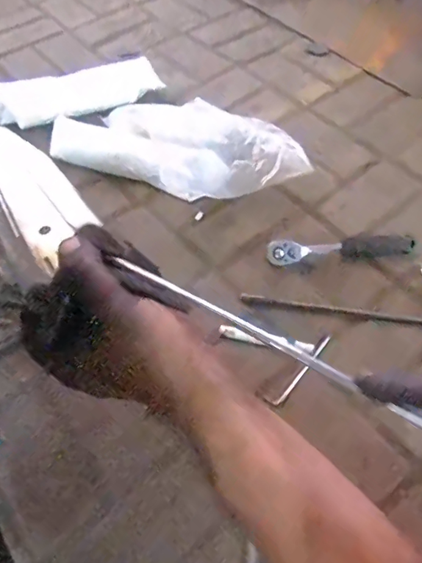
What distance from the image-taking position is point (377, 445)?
606 mm

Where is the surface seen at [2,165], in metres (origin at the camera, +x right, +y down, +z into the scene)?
(-0.386, -0.216, 0.869)

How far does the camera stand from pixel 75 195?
0.824 metres

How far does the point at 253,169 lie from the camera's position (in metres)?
0.853

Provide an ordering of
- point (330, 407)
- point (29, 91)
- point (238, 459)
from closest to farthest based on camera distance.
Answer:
1. point (238, 459)
2. point (330, 407)
3. point (29, 91)

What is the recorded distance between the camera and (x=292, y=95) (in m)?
1.037

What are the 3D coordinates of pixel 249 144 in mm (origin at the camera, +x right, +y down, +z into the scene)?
(72, -254, 859)

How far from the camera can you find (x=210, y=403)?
269 millimetres

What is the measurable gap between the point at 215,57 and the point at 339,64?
0.294 metres

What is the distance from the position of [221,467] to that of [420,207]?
2.404 feet

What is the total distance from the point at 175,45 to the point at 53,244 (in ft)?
2.405

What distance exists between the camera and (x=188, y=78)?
1.107m

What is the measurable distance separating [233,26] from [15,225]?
88.6cm

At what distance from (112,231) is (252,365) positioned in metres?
0.360

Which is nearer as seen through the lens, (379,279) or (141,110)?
(379,279)

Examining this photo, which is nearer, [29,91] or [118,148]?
[118,148]

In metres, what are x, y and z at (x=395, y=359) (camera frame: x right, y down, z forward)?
(0.276, 0.116, 0.692)

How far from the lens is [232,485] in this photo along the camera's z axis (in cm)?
26.3

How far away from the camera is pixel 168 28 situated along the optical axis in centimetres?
131.5

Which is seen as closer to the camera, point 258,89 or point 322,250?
point 322,250

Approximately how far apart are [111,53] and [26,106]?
309 mm

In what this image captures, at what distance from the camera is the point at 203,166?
2.743 ft

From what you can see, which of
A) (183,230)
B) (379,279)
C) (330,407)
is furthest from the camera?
(183,230)
